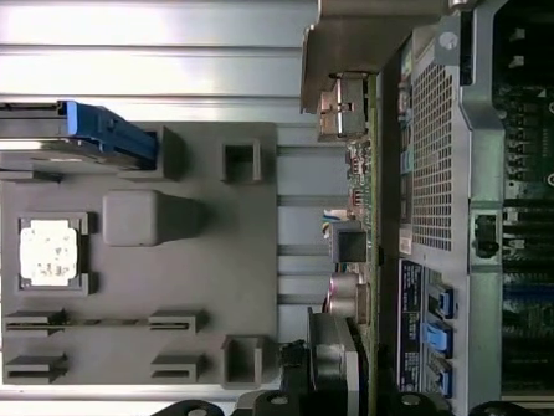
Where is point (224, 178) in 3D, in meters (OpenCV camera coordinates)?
(-0.037, -0.021, 0.350)

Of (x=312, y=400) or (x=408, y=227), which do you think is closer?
(x=312, y=400)

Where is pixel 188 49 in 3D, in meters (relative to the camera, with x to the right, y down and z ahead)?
(-0.071, -0.127, 0.399)

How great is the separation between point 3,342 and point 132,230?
0.23 m

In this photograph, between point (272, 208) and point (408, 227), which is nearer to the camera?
point (408, 227)

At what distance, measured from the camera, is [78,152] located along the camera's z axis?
10.44 inches

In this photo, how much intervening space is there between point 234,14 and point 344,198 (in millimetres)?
172

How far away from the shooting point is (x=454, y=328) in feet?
0.79

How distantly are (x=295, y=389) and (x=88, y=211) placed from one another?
12.53 inches

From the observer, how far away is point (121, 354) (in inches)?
15.49

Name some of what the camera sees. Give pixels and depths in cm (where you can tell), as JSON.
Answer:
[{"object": "gpu", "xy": [369, 164]}, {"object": "parts tray", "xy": [134, 288], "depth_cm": 39.4}, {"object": "case wall", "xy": [434, 138], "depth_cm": 28.3}]

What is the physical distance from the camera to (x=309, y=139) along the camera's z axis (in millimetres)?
392

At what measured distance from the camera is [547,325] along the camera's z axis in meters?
0.36

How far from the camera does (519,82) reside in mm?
365

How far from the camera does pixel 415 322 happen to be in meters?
0.37

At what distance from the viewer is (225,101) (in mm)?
397

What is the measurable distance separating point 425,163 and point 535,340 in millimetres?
182

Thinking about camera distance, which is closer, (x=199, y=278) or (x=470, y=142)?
(x=470, y=142)
